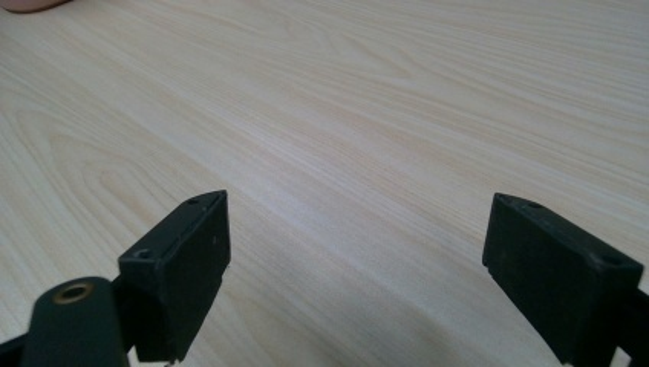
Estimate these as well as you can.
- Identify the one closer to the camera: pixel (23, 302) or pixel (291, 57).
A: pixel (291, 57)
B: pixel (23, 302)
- B
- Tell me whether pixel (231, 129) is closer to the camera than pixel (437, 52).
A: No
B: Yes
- B
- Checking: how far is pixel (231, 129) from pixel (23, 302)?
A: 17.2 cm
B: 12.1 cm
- B
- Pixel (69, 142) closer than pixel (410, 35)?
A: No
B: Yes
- B
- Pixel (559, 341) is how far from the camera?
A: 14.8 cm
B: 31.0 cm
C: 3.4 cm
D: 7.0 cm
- D
